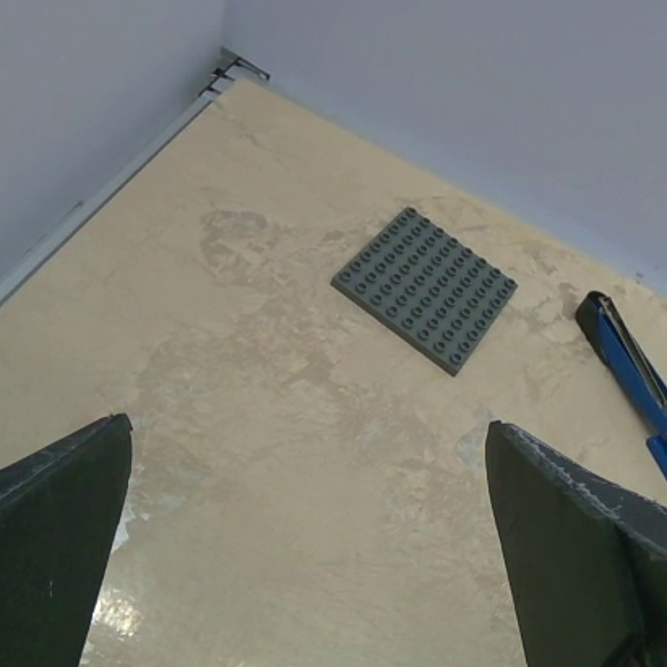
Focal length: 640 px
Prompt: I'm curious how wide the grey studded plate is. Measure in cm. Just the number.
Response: 12.7

